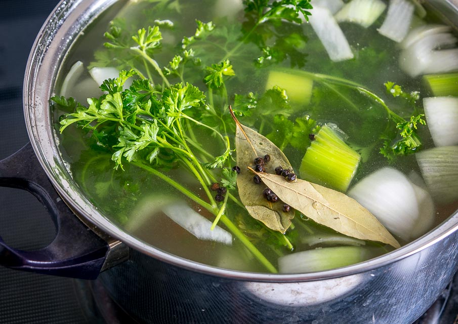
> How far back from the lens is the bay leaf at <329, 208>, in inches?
14.1in
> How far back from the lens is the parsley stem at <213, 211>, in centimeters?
36.7cm
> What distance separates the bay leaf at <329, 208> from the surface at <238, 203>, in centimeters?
4.4cm
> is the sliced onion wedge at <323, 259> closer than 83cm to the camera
yes
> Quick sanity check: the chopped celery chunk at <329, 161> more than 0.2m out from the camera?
yes
